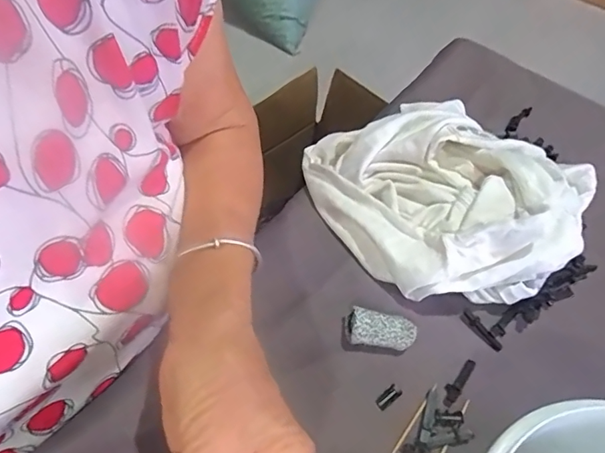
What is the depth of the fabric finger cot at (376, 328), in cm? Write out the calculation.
Edges: (344, 323), (416, 337)
Physical size ≈ 5.0 cm
Apparent size = √((416 − 344)² + (337 − 323)²) = 73 px
Focal length ≈ 480 px
Distance from the camera = focal length × physical size ÷ apparent size = 480 × 5.0 ÷ 73 = 32.9 cm
